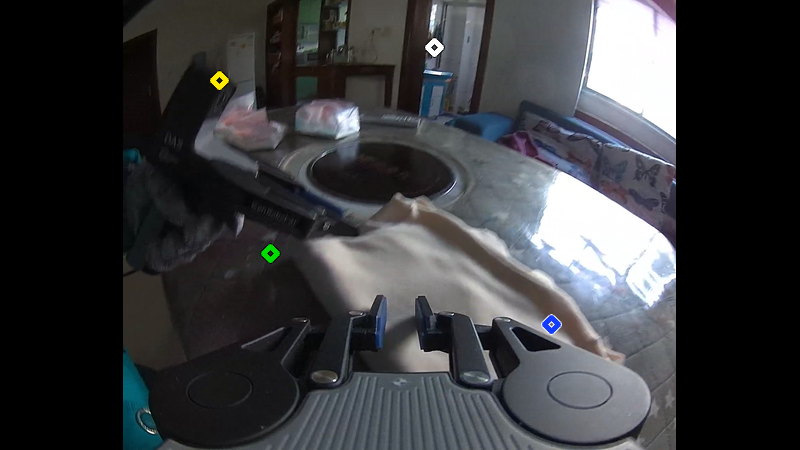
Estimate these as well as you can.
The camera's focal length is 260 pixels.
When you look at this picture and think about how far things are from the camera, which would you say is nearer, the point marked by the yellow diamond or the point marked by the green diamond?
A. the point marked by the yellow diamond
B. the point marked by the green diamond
A
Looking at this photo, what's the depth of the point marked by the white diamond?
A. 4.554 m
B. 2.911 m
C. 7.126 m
B
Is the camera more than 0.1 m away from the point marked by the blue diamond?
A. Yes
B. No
A
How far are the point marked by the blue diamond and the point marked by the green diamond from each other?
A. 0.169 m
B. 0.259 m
B
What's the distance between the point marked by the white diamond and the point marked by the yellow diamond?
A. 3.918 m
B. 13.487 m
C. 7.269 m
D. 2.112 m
A
